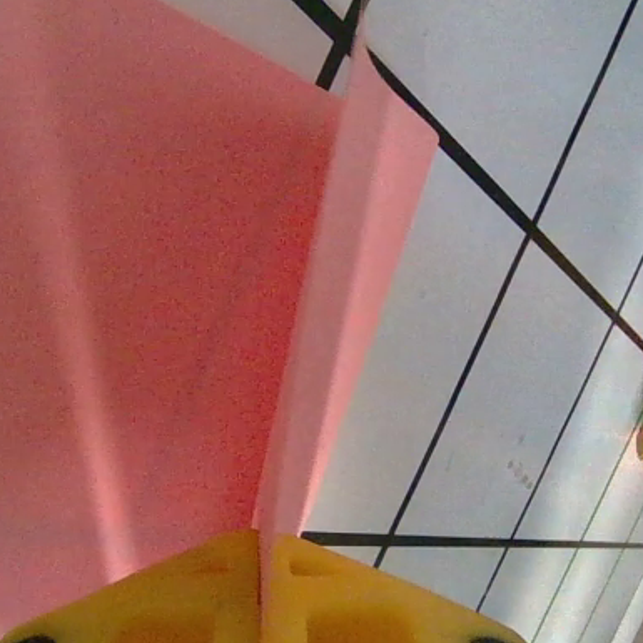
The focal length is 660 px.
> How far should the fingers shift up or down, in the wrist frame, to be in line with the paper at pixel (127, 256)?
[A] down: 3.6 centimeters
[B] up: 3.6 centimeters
B
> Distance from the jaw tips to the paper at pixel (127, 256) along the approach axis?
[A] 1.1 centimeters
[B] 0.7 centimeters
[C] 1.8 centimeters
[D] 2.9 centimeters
D
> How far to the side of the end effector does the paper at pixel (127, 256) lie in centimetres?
Left: 1.9 centimeters.
